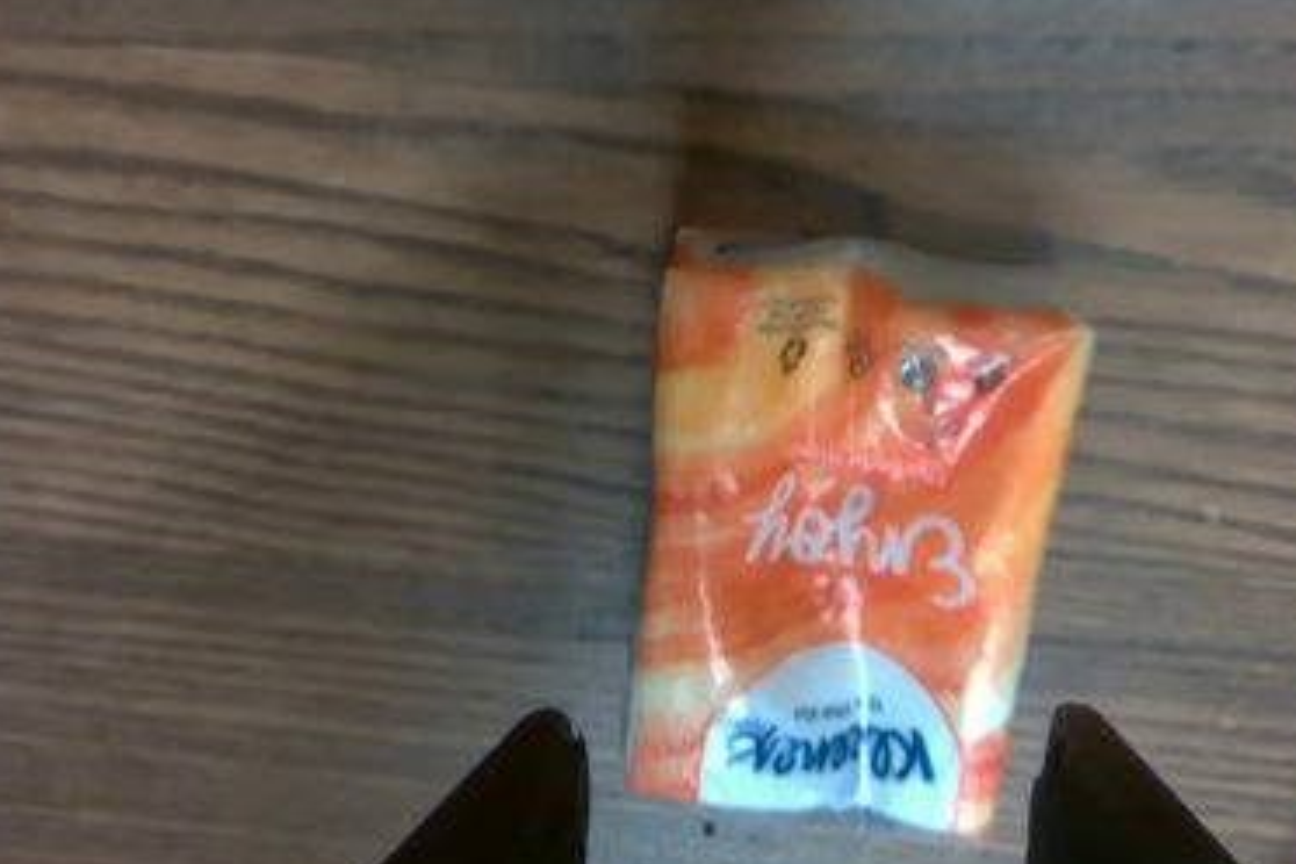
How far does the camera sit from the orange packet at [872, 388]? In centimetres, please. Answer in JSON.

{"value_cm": 13.1}

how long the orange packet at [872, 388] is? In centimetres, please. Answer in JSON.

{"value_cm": 7.5}

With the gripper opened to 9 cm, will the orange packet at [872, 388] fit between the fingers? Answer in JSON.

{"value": true}

